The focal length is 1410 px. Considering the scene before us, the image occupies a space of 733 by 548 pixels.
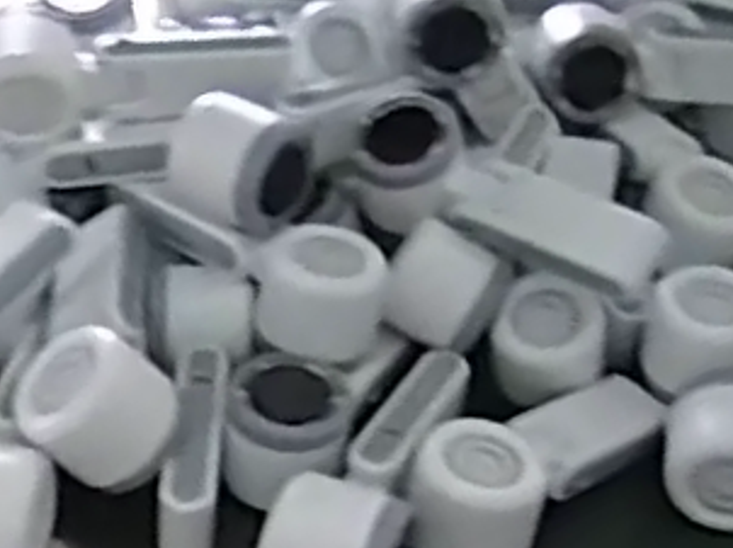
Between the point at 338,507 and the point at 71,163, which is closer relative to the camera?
the point at 338,507

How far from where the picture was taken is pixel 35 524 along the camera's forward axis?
591 mm

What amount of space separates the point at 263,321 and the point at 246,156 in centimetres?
8.1

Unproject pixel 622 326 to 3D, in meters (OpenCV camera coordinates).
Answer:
(0.131, 0.027, 0.722)

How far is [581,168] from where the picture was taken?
0.79 metres

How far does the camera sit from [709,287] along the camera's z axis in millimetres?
692

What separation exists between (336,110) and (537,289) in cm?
13.7

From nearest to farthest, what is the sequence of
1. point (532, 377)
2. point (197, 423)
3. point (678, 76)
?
point (197, 423)
point (532, 377)
point (678, 76)

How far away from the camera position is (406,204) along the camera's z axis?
2.371ft

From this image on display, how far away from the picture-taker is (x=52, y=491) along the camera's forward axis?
0.60 m

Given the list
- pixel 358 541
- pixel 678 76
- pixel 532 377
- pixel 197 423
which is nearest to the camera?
pixel 358 541

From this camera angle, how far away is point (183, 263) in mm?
717

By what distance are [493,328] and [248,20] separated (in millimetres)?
330

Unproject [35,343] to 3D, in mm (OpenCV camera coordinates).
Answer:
(-155, 32, 658)

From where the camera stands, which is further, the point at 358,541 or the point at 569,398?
the point at 569,398

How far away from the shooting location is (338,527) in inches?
22.59

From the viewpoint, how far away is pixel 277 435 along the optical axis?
0.63 m

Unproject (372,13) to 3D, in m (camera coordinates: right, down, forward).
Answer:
(0.004, -0.152, 0.821)

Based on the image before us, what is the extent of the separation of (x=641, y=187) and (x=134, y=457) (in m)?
0.33

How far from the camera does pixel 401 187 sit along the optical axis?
0.69 metres

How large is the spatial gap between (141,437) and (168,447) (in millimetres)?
13

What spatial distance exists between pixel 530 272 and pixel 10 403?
26.6 cm

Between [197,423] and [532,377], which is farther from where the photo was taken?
[532,377]
